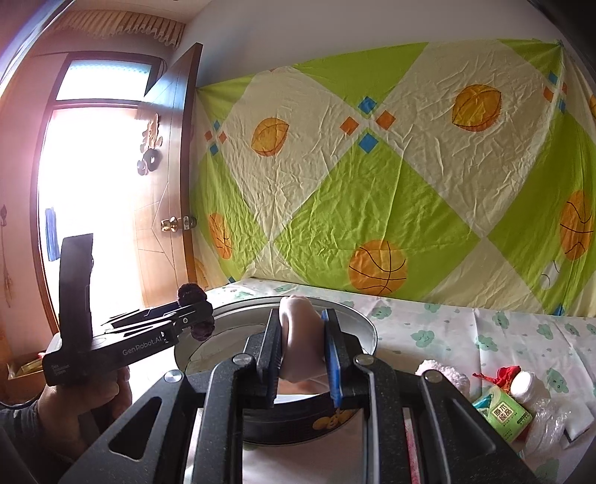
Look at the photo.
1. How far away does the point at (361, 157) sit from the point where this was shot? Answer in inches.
about 18.8 in
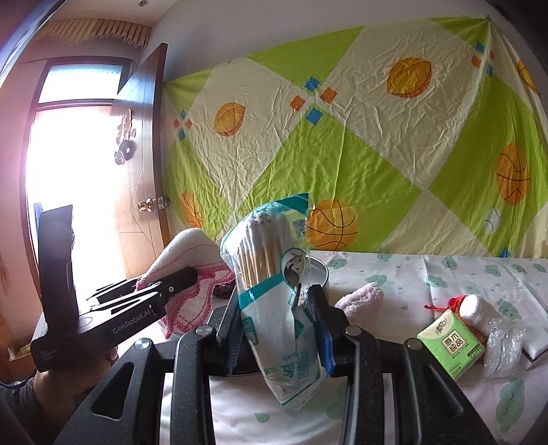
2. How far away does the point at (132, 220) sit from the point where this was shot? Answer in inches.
about 39.9 in
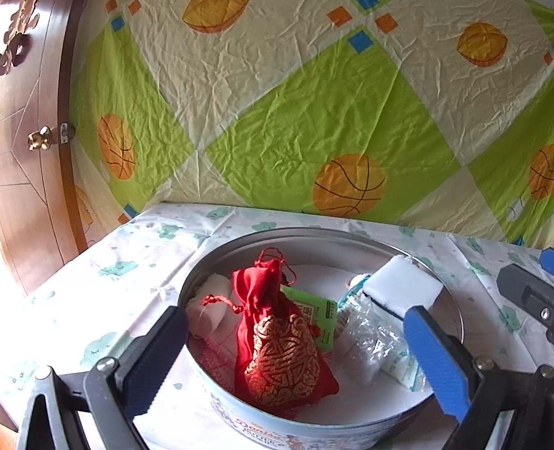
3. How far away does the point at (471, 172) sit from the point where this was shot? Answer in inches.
about 17.7 in
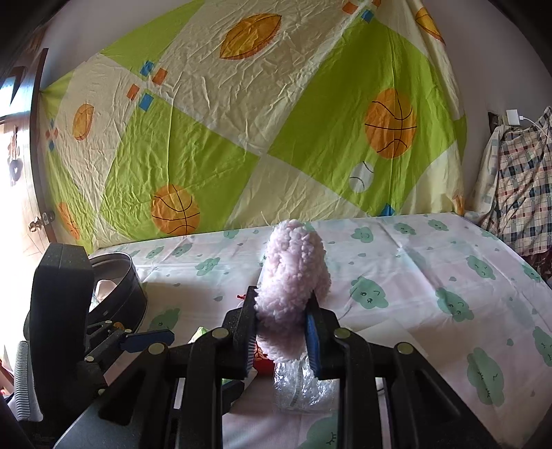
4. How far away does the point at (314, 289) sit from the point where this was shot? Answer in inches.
about 4.0 in
